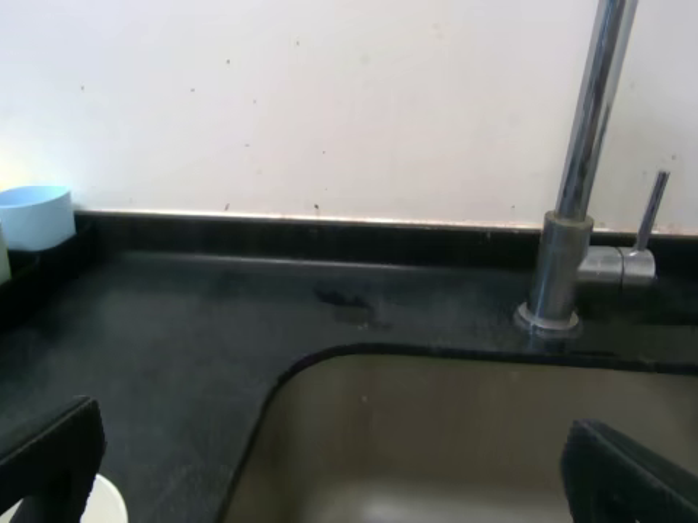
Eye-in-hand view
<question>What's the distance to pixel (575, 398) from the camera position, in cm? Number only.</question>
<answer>38.9</answer>
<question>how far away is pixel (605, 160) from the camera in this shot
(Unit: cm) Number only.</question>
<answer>46.9</answer>
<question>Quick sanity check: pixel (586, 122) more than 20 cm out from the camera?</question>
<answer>yes</answer>
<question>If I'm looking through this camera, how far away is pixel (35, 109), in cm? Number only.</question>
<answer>49.3</answer>
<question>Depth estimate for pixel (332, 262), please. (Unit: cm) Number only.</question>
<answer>51.7</answer>
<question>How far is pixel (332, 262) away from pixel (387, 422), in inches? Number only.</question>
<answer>7.1</answer>
